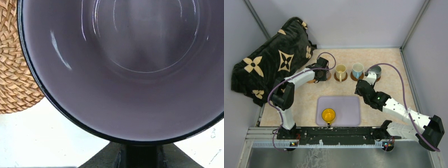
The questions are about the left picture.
Give the distance from the end effector fingertips to the smoky purple cup located at [145, 51]. Use cm. Just the number.
=> 5.6
